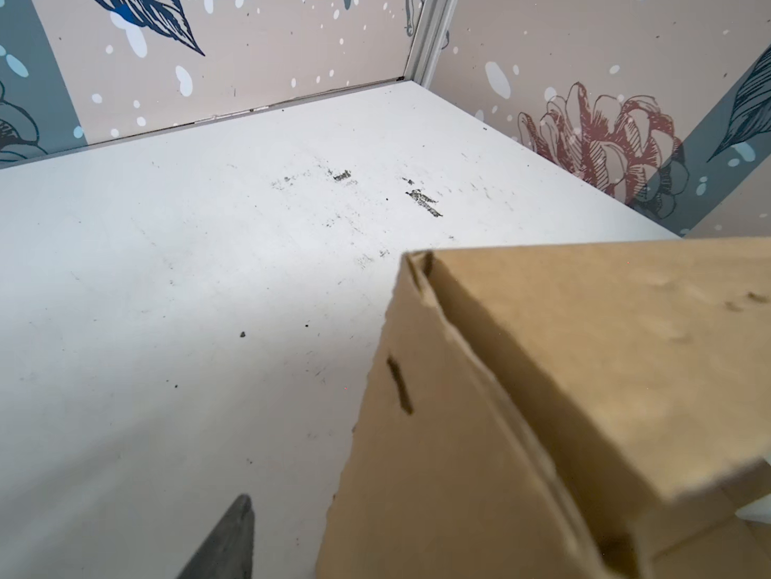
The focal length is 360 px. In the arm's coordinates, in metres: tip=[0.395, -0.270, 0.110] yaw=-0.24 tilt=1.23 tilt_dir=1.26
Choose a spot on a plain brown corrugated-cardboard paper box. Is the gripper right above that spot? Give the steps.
Plain brown corrugated-cardboard paper box: pixel (704, 353)
Spot straight below the gripper: (303, 576)
Error right in the picture: about 0.043 m
Error up in the picture: about 0.004 m
Picture right, in the arm's axes = (cos(yaw), sin(yaw)) = (cos(-0.24), sin(-0.24)) = (0.971, -0.238)
Picture up, in the arm's axes = (-sin(yaw), cos(yaw)) = (0.238, 0.971)
Move = error right * picture right + error up * picture up = 0.043 * (0.971, -0.238) + 0.004 * (0.238, 0.971) = (0.043, -0.006) m
New position = tip + move = (0.395, -0.270) + (0.043, -0.006) = (0.438, -0.276) m
Distance to move = sqrt(0.043^2 + (-0.006)^2) = 0.043 m
Lined up (within 0.02 m)? 0.043 >= 0.02, so no
